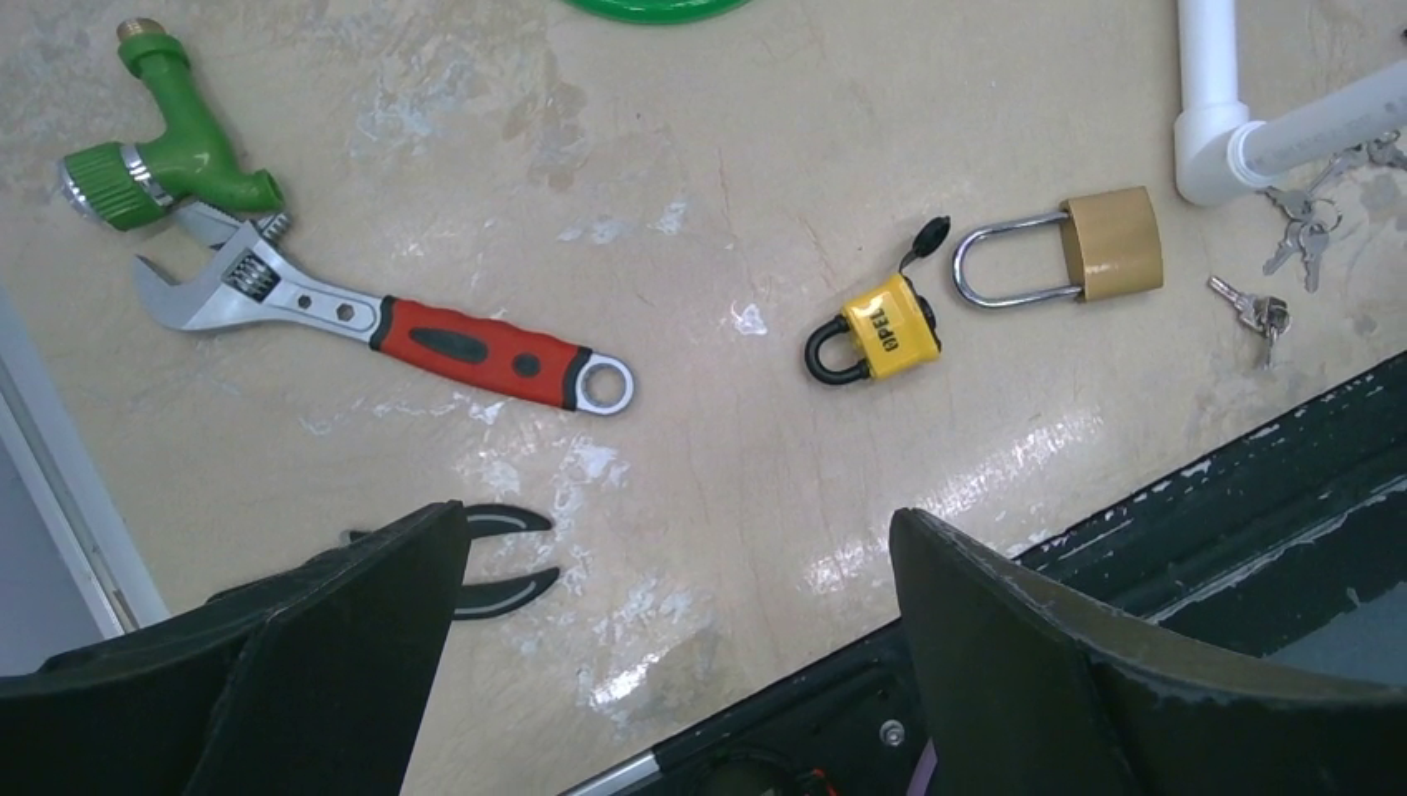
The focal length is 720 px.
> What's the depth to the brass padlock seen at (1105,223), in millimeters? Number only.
379
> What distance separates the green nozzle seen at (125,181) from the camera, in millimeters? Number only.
331
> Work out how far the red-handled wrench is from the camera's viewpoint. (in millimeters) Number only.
356
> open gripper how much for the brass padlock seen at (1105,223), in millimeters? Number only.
47
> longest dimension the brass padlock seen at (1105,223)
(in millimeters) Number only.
110
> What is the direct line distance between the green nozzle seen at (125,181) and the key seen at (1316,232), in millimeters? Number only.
625
